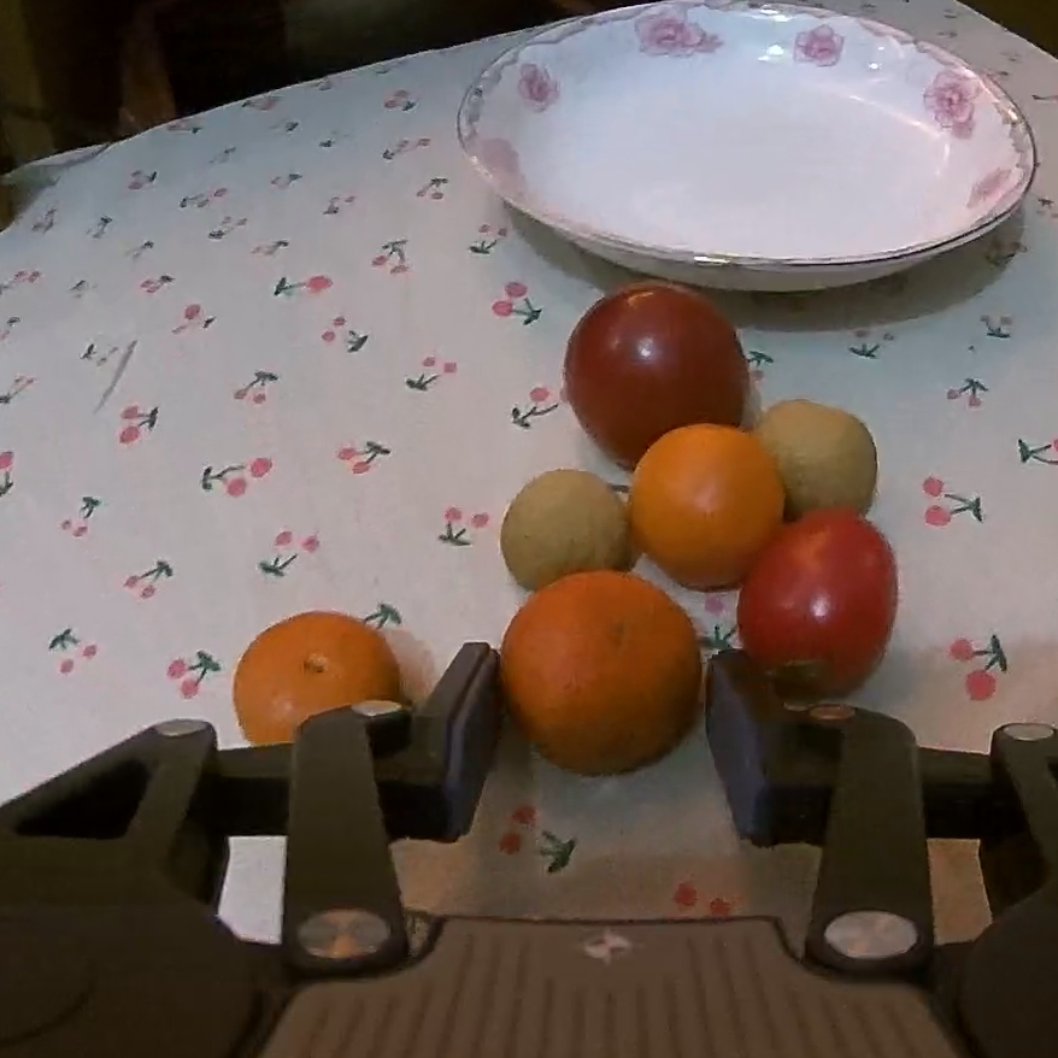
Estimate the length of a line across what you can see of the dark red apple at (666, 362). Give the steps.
Real size ≈ 4.0 cm
Opposite edges: (566, 401), (737, 336)
Apparent size = √((737 - 566)² + (401 - 336)²) = 183 px
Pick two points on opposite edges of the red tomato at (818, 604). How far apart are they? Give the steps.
Real size ≈ 3.0 cm
Opposite edges: (738, 604), (897, 604)
Apparent size = 897 - 738 = 159 px
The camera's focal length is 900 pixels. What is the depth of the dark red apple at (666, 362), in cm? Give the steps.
Depth = focal length · real size / apparent size = 900 · 4.0 / 183 = 19.7 cm
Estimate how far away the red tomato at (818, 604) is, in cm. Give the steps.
Depth = focal length · real size / apparent size = 900 · 3.0 / 159 = 17.0 cm
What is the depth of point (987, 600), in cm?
17.8
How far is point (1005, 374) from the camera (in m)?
0.225
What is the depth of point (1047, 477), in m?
0.201
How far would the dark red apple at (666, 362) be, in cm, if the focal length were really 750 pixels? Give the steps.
Depth = focal length · real size / apparent size = 750 · 4.0 / 183 = 16.4 cm
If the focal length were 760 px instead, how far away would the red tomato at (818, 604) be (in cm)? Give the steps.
Depth = focal length · real size / apparent size = 760 · 3.0 / 159 = 14.3 cm
